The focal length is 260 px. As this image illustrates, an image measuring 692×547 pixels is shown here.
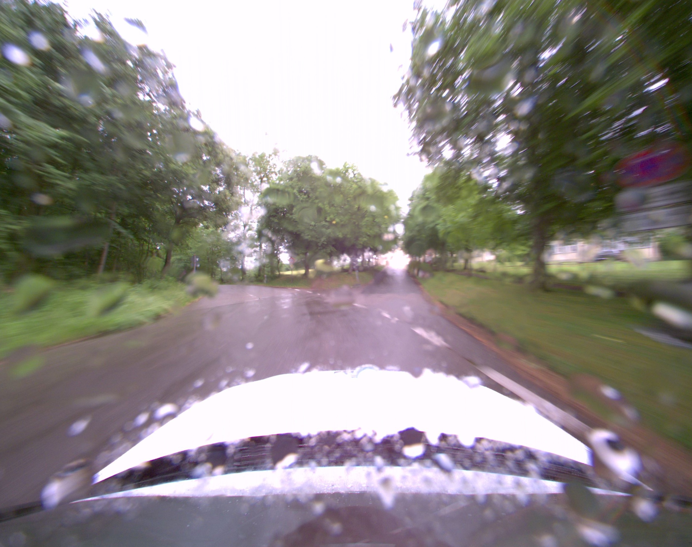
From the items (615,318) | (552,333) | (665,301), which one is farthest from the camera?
(665,301)

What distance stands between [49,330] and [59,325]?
0.20 m

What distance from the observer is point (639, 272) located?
16.3 metres

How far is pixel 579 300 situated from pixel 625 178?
4389mm

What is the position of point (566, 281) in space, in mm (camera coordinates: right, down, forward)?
(12136, 503, 14545)

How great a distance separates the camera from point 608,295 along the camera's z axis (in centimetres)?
795

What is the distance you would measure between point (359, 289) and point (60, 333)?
16.5 m

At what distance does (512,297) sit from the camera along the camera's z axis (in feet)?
29.4

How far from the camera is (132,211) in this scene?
1850 centimetres

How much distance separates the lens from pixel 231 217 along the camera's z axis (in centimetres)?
2177

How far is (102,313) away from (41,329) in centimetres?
158

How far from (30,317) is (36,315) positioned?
1394mm

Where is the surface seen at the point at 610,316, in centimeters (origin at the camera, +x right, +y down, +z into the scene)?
(560, 94, 559)

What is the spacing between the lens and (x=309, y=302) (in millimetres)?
13666

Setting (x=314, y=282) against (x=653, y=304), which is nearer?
(x=653, y=304)

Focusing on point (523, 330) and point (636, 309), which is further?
point (636, 309)

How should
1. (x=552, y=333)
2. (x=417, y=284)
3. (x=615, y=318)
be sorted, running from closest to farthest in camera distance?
1. (x=552, y=333)
2. (x=615, y=318)
3. (x=417, y=284)

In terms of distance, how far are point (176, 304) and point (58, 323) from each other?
21.3ft

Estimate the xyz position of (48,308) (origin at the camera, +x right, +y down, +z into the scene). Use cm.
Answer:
(-897, 107, 768)

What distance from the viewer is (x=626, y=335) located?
13.6ft

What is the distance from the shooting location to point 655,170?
13.6 feet

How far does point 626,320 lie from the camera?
16.5 feet

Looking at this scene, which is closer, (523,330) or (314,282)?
(523,330)
